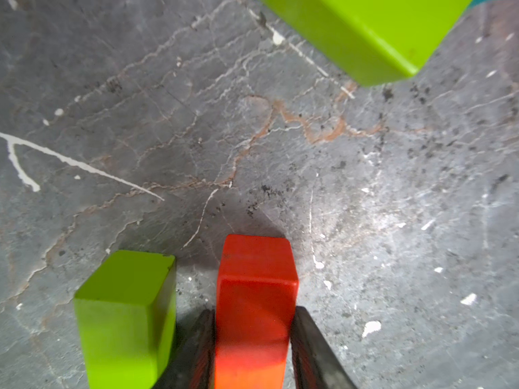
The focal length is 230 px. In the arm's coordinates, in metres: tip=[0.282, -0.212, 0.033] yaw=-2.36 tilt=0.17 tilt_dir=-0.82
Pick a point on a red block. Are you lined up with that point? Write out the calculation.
Red block: pixel (256, 278)
Where the gripper would land: (253, 326)
Gap right in the picture ≈ 0.001 m
Gap up in the picture ≈ 0.027 m
Picture right, in the arm's axes = (cos(yaw), sin(yaw)) = (cos(-2.36), sin(-2.36)) = (-0.710, -0.704)
Picture up, in the arm's axes = (-sin(yaw), cos(yaw)) = (0.704, -0.710)
Move = gap right × picture right + gap up × picture up = 0.001 × (-0.710, -0.704) + 0.027 × (0.704, -0.710) = (0.018, -0.020) m
Target = tip + move = (0.282, -0.212) + (0.018, -0.020) = (0.300, -0.232) m
Length of the move = √(0.018² + (-0.020)²) = 0.027 m
Lined up (within 0.02 m)? 0.027 ≥ 0.02, so no
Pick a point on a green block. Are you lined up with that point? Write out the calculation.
Green block: pixel (125, 300)
Where the gripper would land: (253, 326)
Gap right in the picture ≈ -0.047 m
Gap up in the picture ≈ 0.018 m
Picture right, in the arm's axes = (cos(yaw), sin(yaw)) = (cos(-2.36), sin(-2.36)) = (-0.710, -0.704)
Picture up, in the arm's axes = (-sin(yaw), cos(yaw)) = (0.704, -0.710)
Move = gap right × picture right + gap up × picture up = -0.047 × (-0.710, -0.704) + 0.018 × (0.704, -0.710) = (0.046, 0.020) m
Target = tip + move = (0.282, -0.212) + (0.046, 0.020) = (0.328, -0.192) m
Length of the move = √(0.046² + 0.020²) = 0.050 m
Lined up (within 0.02 m)? 0.050 ≥ 0.02, so no
